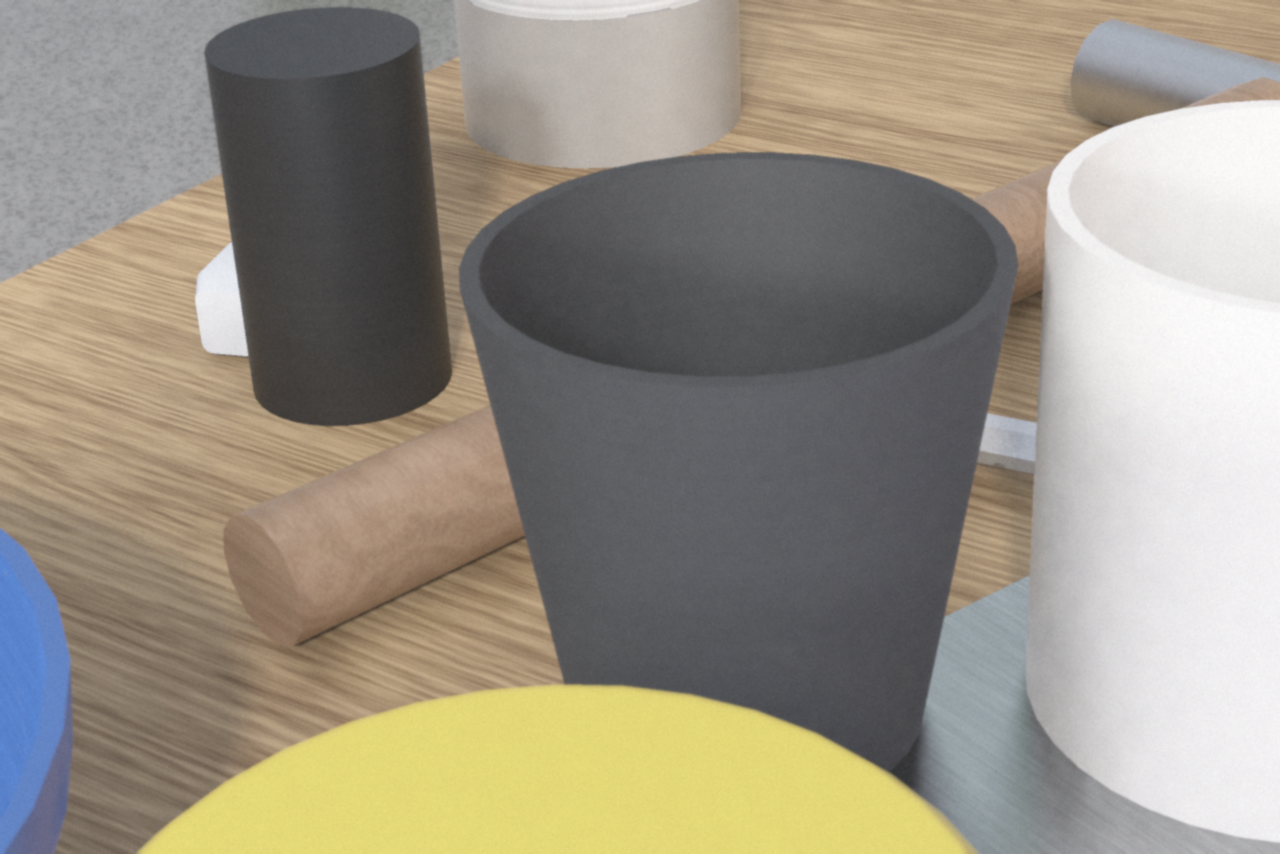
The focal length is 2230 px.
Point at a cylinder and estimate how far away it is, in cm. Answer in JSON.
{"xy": [332, 212], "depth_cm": 44.0}
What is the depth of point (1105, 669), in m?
0.34
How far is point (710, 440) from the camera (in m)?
0.30
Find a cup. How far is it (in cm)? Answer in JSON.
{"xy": [746, 481], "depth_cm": 30.2}
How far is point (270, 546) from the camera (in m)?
0.38
